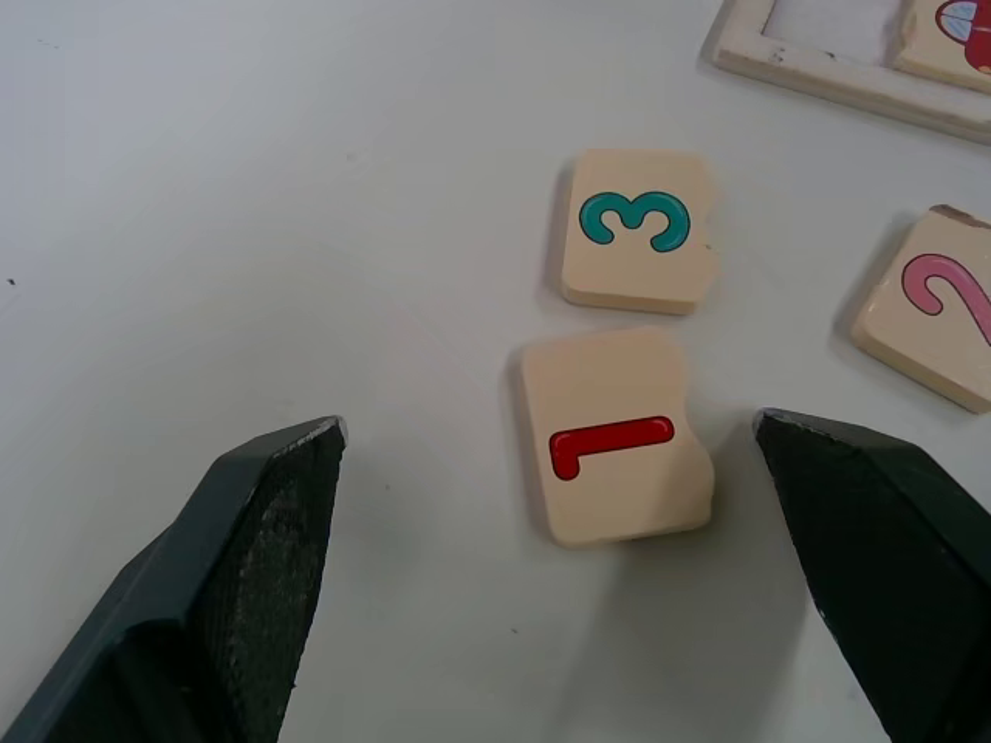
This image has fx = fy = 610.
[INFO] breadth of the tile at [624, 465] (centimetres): 2.5
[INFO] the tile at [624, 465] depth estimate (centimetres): 9.9
